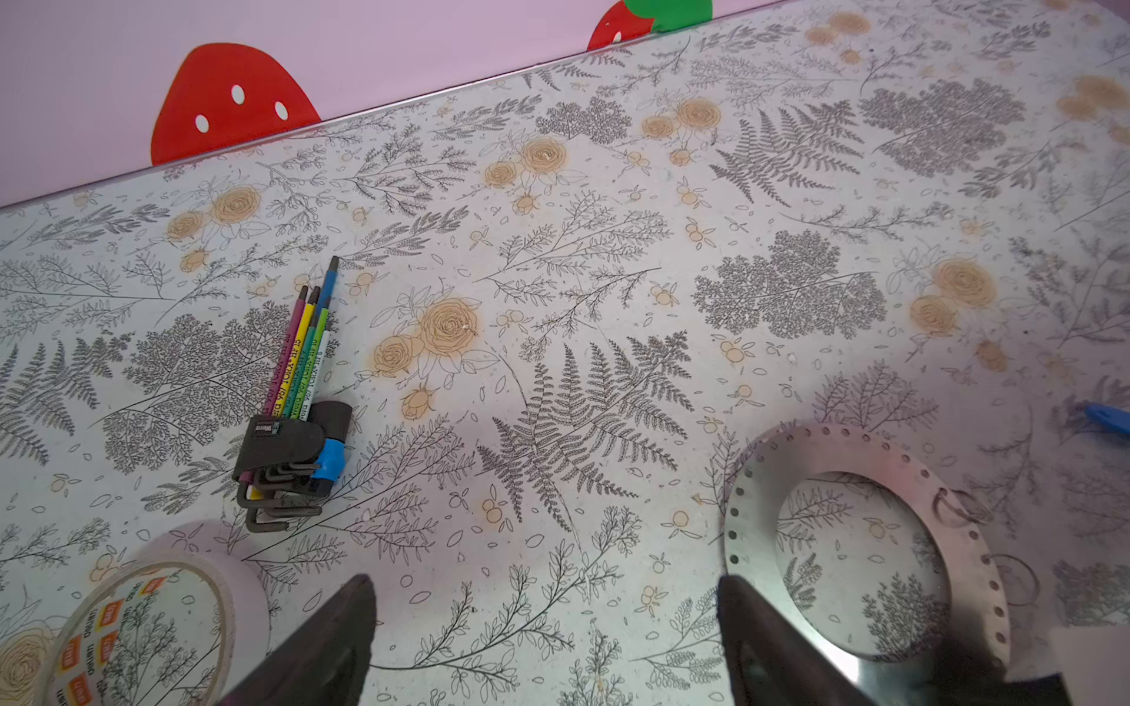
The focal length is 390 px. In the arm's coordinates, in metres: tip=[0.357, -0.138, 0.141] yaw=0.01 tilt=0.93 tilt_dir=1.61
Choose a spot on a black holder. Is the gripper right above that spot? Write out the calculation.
Black holder: at (287, 428)
Going straight down, the gripper lands at: (556, 589)
Error right in the picture ≈ -0.151 m
Error up in the picture ≈ 0.080 m
Picture right, in the arm's axes = (cos(yaw), sin(yaw)) = (cos(0.01), sin(0.01)) = (1.000, 0.010)
Picture up, in the arm's axes = (-sin(yaw), cos(yaw)) = (-0.010, 1.000)
Move = error right × picture right + error up × picture up = -0.151 × (1.000, 0.010) + 0.080 × (-0.010, 1.000) = (-0.152, 0.078) m
New position = tip + move = (0.357, -0.138) + (-0.152, 0.078) = (0.205, -0.060) m
Distance to move = √((-0.152)² + 0.078²) = 0.171 m
Lined up (within 0.02 m)? 0.171 ≥ 0.02, so no
